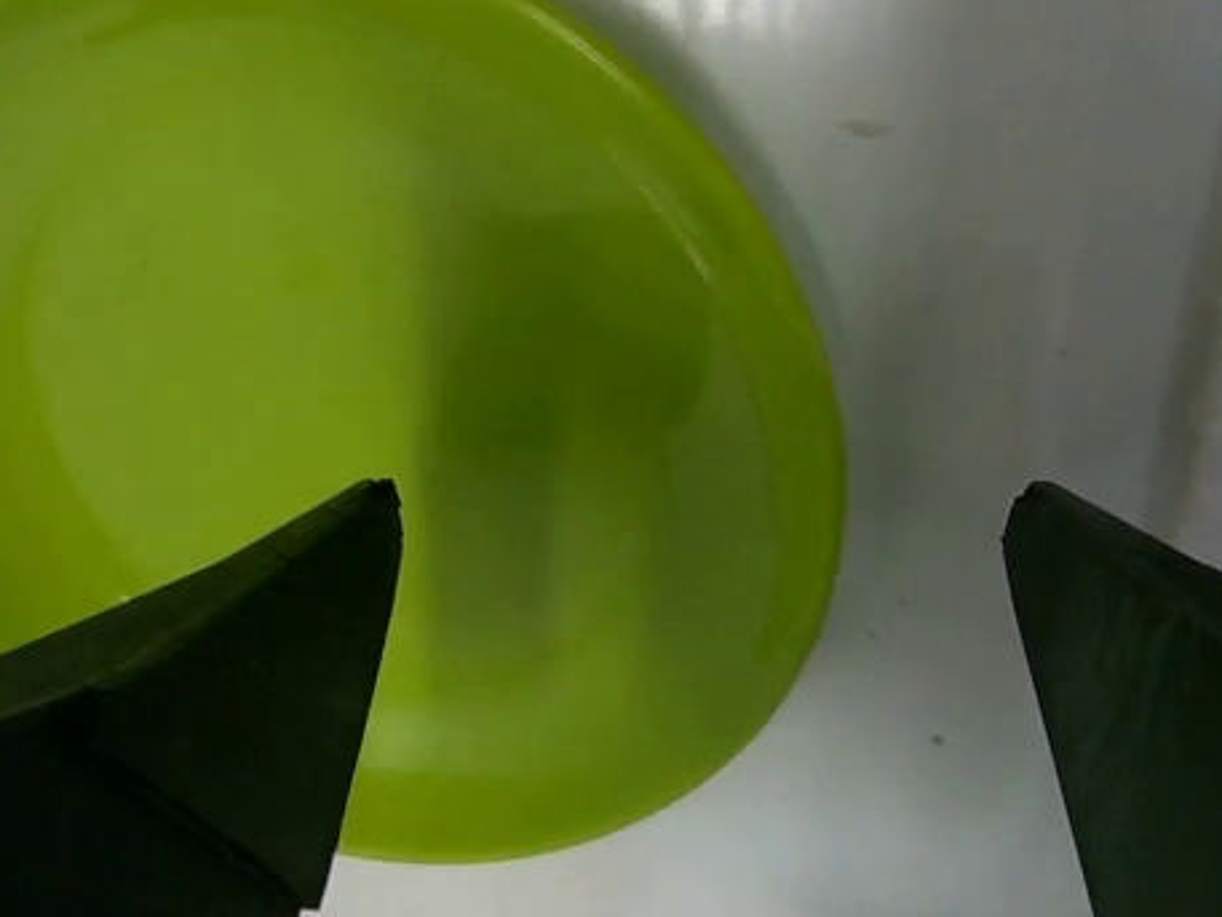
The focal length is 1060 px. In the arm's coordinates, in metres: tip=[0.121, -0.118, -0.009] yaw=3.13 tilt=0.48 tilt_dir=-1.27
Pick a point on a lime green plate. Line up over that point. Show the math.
Lime green plate: at (255, 207)
Spot straight below the gripper: (711, 480)
Gap right in the picture ≈ -0.065 m
Gap up in the picture ≈ 0.039 m
Picture right, in the arm's axes = (cos(yaw), sin(yaw)) = (cos(3.13), sin(3.13)) = (-1.000, 0.012)
Picture up, in the arm's axes = (-sin(yaw), cos(yaw)) = (-0.012, -1.000)
Move = gap right · picture right + gap up · picture up = -0.065 · (-1.000, 0.012) + 0.039 · (-0.012, -1.000) = (0.065, -0.040) m
Target = tip + move = (0.121, -0.118) + (0.065, -0.040) = (0.186, -0.158) m
Length of the move = √(0.065² + (-0.040)²) = 0.076 m
Lined up to begin with (within 0.02 m)? 0.076 ≥ 0.02, so no
